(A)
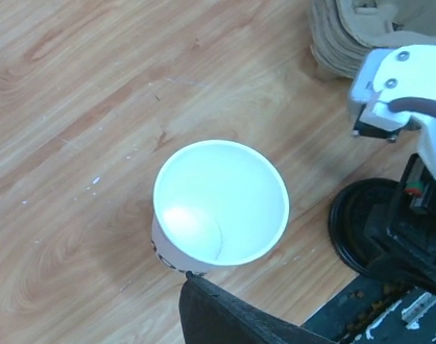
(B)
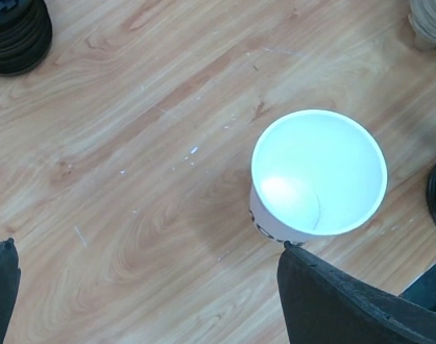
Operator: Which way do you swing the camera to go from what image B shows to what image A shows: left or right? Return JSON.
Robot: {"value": "right"}
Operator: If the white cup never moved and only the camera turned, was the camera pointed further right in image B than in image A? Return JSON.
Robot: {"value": "no"}
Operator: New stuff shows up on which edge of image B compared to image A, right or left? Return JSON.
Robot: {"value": "left"}
